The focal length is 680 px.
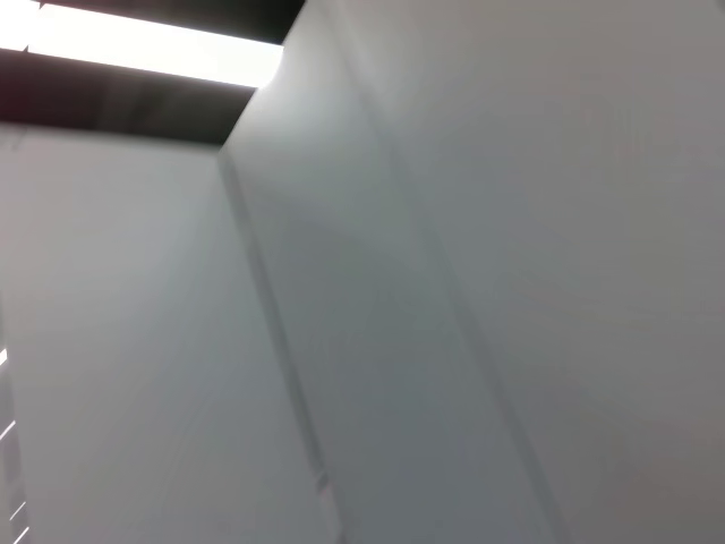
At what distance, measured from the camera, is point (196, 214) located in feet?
3.98

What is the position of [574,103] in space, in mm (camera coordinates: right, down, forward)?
(195, -162, 657)

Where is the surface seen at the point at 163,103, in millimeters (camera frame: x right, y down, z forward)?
(-883, -728, 2955)

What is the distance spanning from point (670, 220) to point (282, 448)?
66.7 centimetres

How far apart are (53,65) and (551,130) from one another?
2796 millimetres

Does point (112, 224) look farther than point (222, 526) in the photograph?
Yes

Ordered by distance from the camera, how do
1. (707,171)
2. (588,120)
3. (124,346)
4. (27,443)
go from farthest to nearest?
(124,346) > (27,443) > (588,120) > (707,171)

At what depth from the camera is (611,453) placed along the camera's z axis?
63.4 centimetres

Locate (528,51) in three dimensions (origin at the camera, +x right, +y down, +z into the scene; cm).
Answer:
(16.1, -22.6, 70.2)

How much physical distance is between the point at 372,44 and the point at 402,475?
0.57 m

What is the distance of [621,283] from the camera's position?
619 millimetres

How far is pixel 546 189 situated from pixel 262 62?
0.71m

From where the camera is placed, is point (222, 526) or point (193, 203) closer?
point (222, 526)

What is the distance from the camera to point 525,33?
706 millimetres

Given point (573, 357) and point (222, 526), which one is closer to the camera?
point (573, 357)

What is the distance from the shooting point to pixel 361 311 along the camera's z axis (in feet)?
3.12

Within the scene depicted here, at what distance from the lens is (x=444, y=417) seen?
0.82m

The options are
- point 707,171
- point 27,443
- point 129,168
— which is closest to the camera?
point 707,171

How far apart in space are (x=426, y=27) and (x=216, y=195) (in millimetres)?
573

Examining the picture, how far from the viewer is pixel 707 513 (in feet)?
1.84

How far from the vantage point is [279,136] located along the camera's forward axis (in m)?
1.13

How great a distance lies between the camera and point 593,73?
64.0 cm

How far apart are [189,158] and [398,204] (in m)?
0.56
